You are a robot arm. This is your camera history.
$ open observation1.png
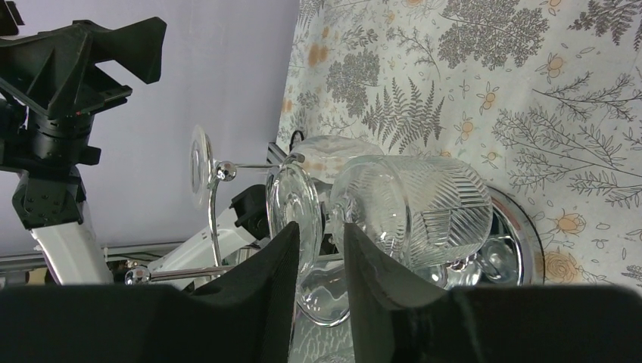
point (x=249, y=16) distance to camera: 72 cm
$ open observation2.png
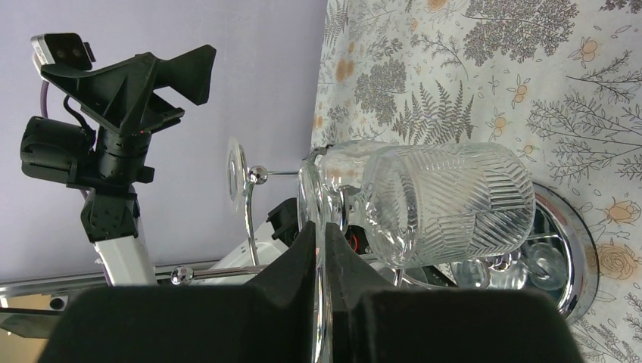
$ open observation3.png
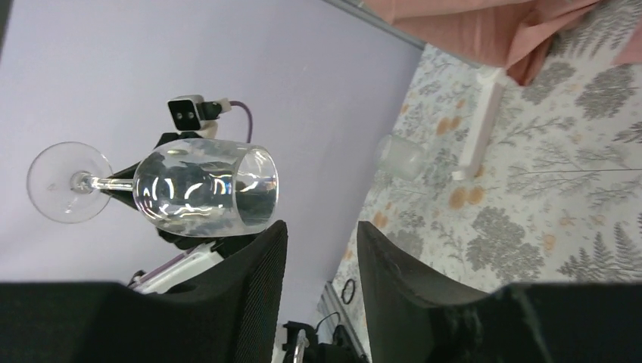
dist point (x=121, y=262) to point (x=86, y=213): 65 cm
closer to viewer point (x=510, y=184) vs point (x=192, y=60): point (x=510, y=184)
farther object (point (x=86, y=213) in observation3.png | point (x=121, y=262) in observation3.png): point (x=121, y=262) in observation3.png
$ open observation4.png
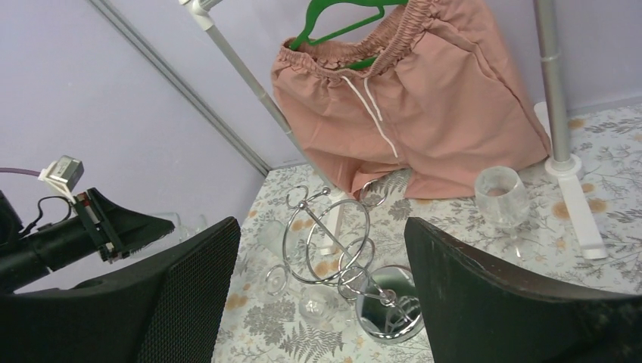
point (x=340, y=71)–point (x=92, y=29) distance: 70 cm
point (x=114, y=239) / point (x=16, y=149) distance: 45 cm
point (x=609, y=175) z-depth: 56 cm
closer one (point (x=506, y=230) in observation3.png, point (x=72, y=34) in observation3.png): point (x=506, y=230) in observation3.png
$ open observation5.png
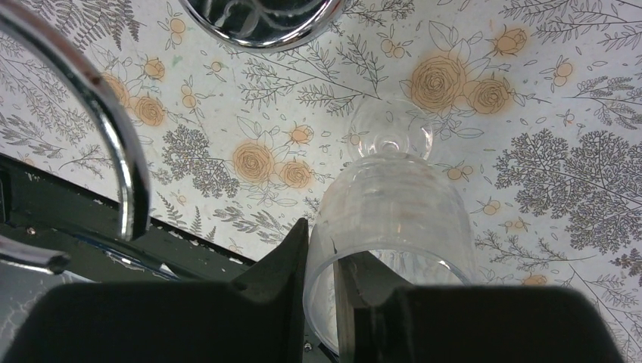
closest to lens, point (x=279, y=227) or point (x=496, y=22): point (x=496, y=22)
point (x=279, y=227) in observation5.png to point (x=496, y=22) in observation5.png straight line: 25 cm
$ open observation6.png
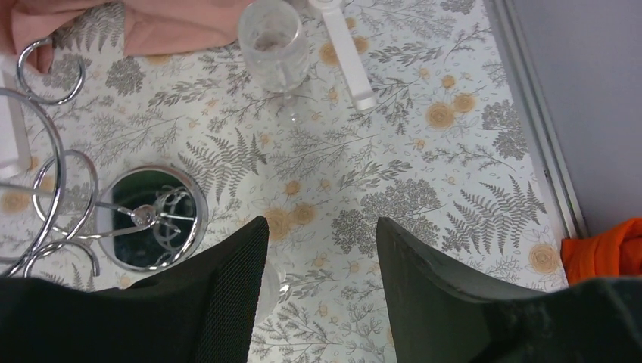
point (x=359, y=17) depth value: 50 cm
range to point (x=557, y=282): 43 cm
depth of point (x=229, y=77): 48 cm
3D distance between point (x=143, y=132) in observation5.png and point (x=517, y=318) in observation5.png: 34 cm
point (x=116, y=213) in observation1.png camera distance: 77 cm
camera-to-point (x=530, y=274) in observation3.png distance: 36 cm
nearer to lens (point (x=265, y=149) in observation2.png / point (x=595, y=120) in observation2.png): point (x=595, y=120) in observation2.png
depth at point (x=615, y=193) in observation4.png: 54 cm
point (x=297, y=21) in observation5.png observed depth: 24 cm
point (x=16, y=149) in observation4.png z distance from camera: 68 cm
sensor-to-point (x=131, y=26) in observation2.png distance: 65 cm
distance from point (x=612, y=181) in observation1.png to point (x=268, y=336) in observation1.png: 29 cm
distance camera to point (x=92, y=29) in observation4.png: 81 cm
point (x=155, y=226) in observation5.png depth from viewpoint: 36 cm
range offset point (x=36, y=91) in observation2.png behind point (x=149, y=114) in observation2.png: 28 cm
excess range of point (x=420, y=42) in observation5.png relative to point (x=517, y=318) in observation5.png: 21 cm
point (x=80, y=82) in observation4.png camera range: 79 cm
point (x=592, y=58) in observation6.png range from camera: 42 cm
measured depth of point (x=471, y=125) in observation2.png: 37 cm
